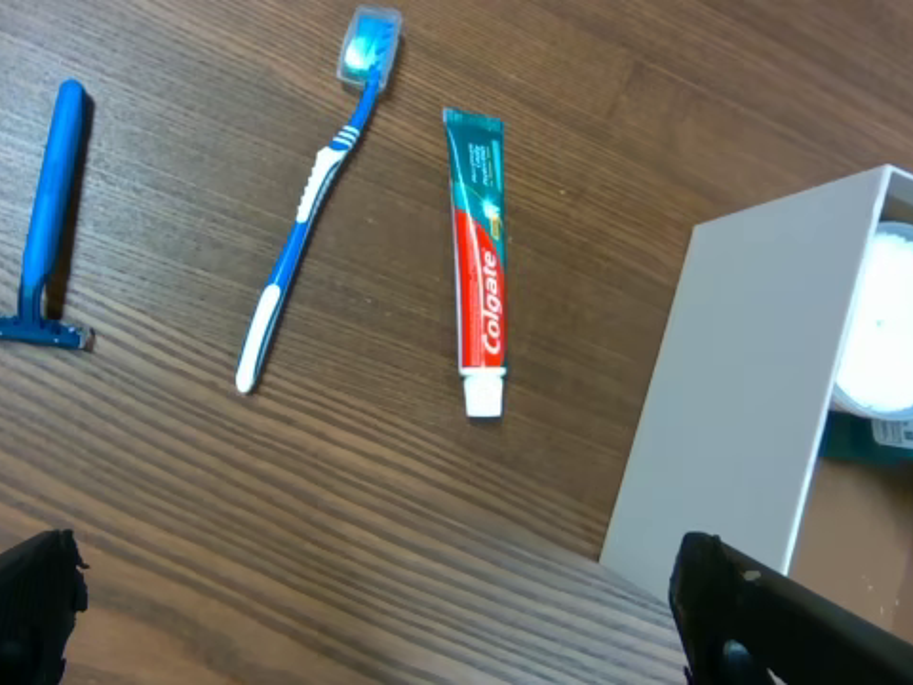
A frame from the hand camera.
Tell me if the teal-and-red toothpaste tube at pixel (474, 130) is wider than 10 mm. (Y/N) Y.
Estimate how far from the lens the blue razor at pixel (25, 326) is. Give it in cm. 25.3
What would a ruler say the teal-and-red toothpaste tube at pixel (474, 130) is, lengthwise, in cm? 14.2
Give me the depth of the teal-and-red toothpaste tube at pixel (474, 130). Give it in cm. 29.0
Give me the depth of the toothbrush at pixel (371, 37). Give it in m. 0.281
